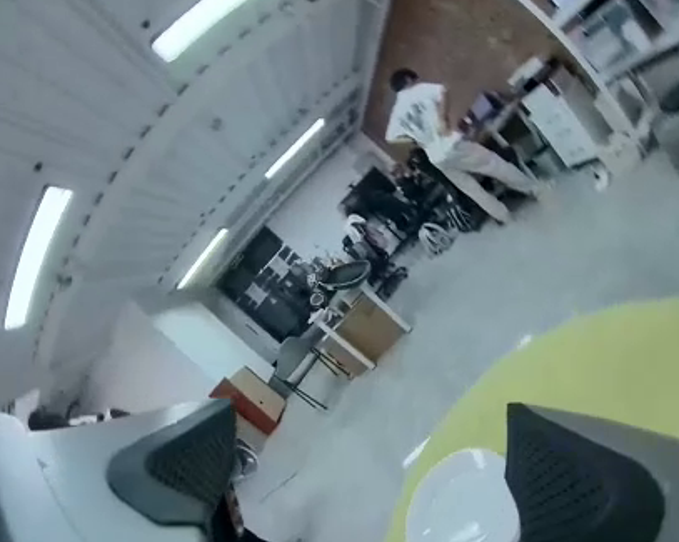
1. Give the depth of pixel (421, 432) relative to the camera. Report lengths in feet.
It's about 3.7 feet away.
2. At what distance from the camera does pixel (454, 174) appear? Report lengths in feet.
The depth is 6.5 feet.
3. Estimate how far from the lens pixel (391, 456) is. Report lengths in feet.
Looks like 3.8 feet.
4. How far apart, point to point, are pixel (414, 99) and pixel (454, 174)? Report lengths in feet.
roughly 2.3 feet
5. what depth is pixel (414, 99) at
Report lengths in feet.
Roughly 5.8 feet.
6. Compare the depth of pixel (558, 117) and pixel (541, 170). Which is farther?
Pixel (541, 170) is more distant.
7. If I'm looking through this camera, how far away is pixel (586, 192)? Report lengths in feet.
About 4.2 feet from the camera.
